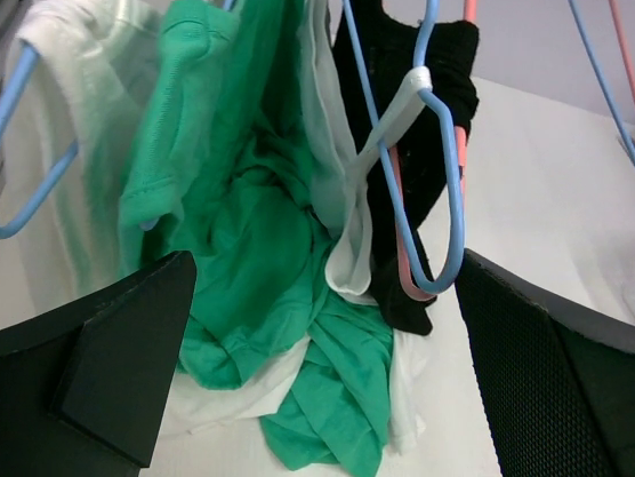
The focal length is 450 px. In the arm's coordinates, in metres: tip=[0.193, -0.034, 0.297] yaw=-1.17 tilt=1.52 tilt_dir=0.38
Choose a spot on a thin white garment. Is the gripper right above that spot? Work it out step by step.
Thin white garment: at (91, 31)
Spot straight below the gripper: (213, 413)
Error right in the picture ≈ -0.082 m
Error up in the picture ≈ 0.039 m
Picture right, in the arm's axes = (cos(yaw), sin(yaw)) = (cos(-1.17), sin(-1.17)) = (0.390, -0.921)
Picture up, in the arm's axes = (-sin(yaw), cos(yaw)) = (0.921, 0.390)
Move = error right × picture right + error up × picture up = -0.082 × (0.390, -0.921) + 0.039 × (0.921, 0.390) = (0.004, 0.091) m
Target = tip + move = (0.193, -0.034) + (0.004, 0.091) = (0.197, 0.057) m
Distance to move = √(0.004² + 0.091²) = 0.091 m
Lined up (within 0.02 m)? 0.091 ≥ 0.02, so no
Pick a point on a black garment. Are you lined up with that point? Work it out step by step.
Black garment: at (417, 150)
Spot straight below the gripper: (213, 413)
Error right in the picture ≈ 0.057 m
Error up in the picture ≈ 0.083 m
Picture right, in the arm's axes = (cos(yaw), sin(yaw)) = (cos(-1.17), sin(-1.17)) = (0.390, -0.921)
Picture up, in the arm's axes = (-sin(yaw), cos(yaw)) = (0.921, 0.390)
Move = error right × picture right + error up × picture up = 0.057 × (0.390, -0.921) + 0.083 × (0.921, 0.390) = (0.099, -0.020) m
Target = tip + move = (0.193, -0.034) + (0.099, -0.020) = (0.292, -0.054) m
Distance to move = √(0.099² + (-0.020)²) = 0.101 m
Lined up (within 0.02 m)? 0.101 ≥ 0.02, so no
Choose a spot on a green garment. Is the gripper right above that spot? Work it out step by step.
Green garment: at (222, 161)
Spot straight below the gripper: (213, 413)
Error right in the picture ≈ -0.031 m, after correcting for the viewing angle (in raw pixels, the point is right of the landing spot)
Error up in the picture ≈ 0.178 m
Picture right, in the arm's axes = (cos(yaw), sin(yaw)) = (cos(-1.17), sin(-1.17)) = (0.390, -0.921)
Picture up, in the arm's axes = (-sin(yaw), cos(yaw)) = (0.921, 0.390)
Move = error right × picture right + error up × picture up = -0.031 × (0.390, -0.921) + 0.178 × (0.921, 0.390) = (0.152, 0.098) m
Target = tip + move = (0.193, -0.034) + (0.152, 0.098) = (0.345, 0.064) m
Distance to move = √(0.152² + 0.098²) = 0.181 m
Lined up (within 0.02 m)? 0.181 ≥ 0.02, so no
